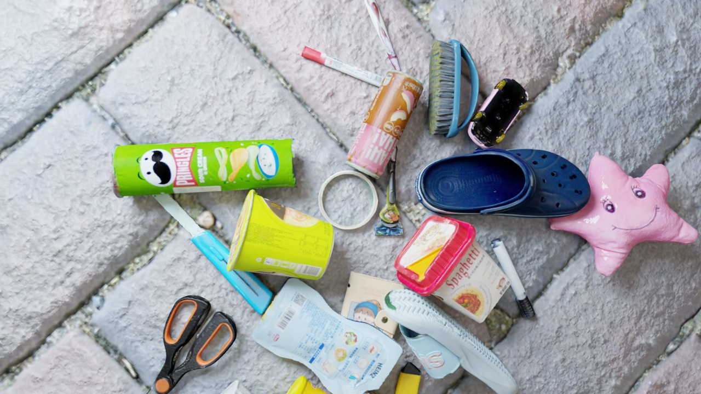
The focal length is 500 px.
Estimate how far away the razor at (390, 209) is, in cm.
73.6
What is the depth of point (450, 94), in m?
0.706
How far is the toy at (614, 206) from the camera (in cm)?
75.6
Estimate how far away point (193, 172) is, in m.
0.640
